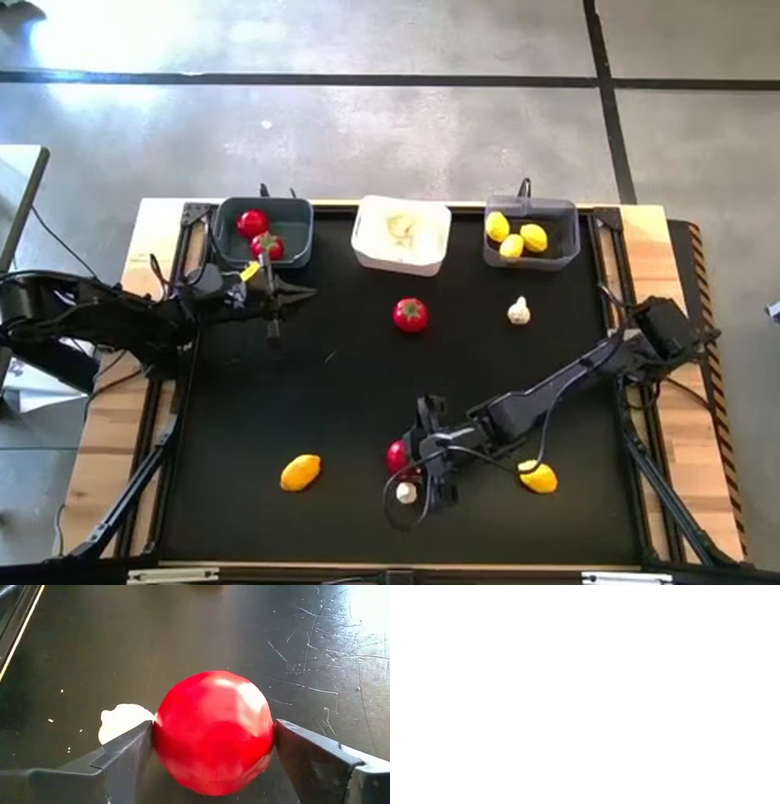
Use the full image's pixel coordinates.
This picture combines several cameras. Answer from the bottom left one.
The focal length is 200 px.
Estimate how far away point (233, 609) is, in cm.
17.4
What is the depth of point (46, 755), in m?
0.141
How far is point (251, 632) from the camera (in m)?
0.167
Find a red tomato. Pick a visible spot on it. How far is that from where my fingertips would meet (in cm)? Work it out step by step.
Where the fingertips would meet: at (218, 728), depth ~ 10.9 cm
Red tomato: at (213, 731), depth ~ 8.7 cm
Ahead = object depth - fingertip depth = 8.7 - 10.9 = -2.2 cm
Right of the fingertips ~ -0.4 cm
Down from the fingertips ~ -0.3 cm
Distance = sqrt(ahead**2 + right**2 + down**2) = sqrt((-2.2)**2 + (-0.4)**2 + (-0.3)**2) = 2.3 cm
